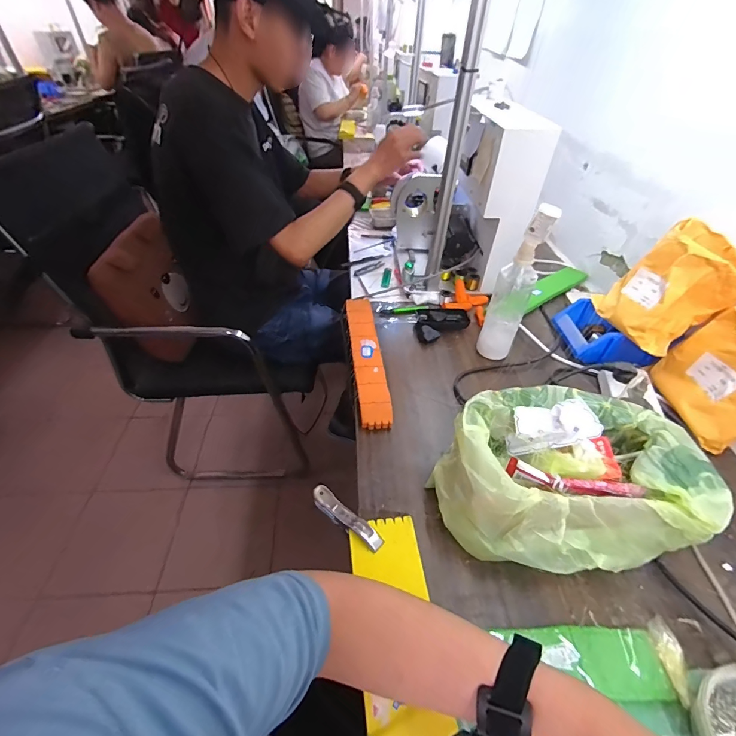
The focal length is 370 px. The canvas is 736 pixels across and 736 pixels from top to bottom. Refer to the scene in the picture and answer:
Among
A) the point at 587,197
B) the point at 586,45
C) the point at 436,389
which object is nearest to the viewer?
the point at 436,389

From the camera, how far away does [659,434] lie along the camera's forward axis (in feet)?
1.460

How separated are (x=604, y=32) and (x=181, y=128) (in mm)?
1114

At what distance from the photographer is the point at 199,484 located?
1.206 meters

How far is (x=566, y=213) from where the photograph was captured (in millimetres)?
997

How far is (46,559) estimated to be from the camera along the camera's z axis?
1.084 metres

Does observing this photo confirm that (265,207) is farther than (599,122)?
No

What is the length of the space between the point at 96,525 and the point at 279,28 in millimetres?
1397

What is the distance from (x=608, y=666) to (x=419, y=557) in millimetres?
202

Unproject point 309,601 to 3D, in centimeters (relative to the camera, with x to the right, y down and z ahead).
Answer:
(-4.8, 19.2, 30.0)

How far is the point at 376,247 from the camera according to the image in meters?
1.012

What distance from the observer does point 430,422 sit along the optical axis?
1.955 feet

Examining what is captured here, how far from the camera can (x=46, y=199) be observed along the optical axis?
0.763 metres

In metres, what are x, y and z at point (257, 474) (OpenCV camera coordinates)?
(-0.370, 0.356, 1.219)

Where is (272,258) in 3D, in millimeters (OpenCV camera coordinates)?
(-232, -266, 887)

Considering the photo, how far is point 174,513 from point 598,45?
1841mm

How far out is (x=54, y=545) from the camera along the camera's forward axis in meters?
1.108

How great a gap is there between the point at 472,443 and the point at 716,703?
308 millimetres

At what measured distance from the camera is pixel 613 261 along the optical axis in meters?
0.832

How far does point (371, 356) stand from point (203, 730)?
0.538 m

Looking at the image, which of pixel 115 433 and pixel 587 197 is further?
pixel 115 433

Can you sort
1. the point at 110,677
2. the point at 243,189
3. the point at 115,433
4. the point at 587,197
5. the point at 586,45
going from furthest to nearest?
the point at 115,433, the point at 586,45, the point at 587,197, the point at 243,189, the point at 110,677

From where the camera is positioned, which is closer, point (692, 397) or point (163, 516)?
point (692, 397)
